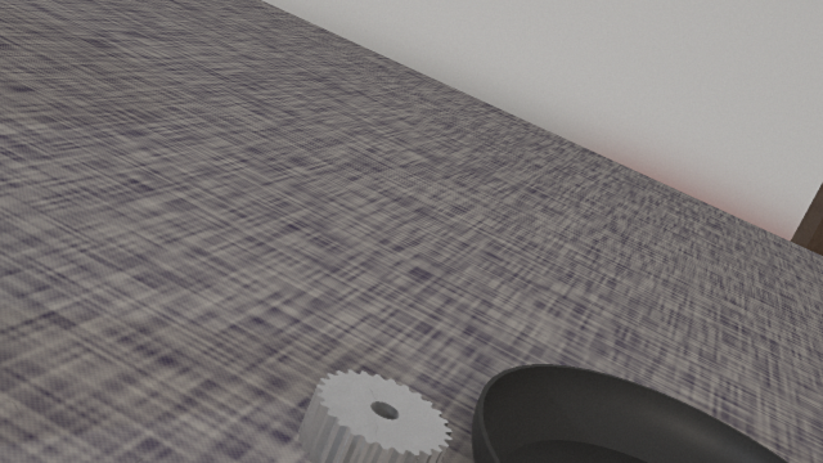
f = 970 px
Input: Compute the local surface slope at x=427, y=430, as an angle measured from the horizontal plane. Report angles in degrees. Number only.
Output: 0
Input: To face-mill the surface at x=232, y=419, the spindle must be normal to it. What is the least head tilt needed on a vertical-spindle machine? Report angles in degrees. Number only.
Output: 0
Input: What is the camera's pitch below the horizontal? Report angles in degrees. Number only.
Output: 17
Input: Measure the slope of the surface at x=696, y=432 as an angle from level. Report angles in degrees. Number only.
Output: 71
